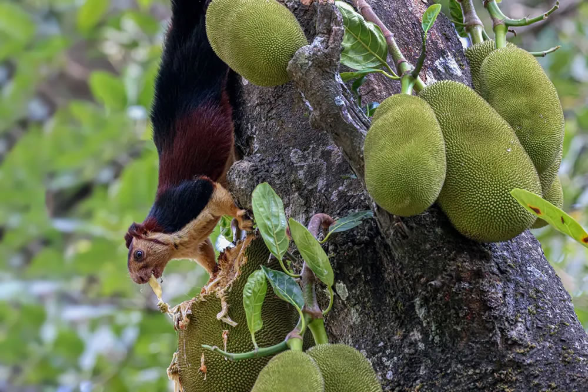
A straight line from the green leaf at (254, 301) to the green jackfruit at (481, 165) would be 42 cm long.
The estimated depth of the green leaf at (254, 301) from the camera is 169 cm.
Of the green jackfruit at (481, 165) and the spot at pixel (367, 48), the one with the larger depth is the spot at pixel (367, 48).
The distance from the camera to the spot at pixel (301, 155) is 206 cm.
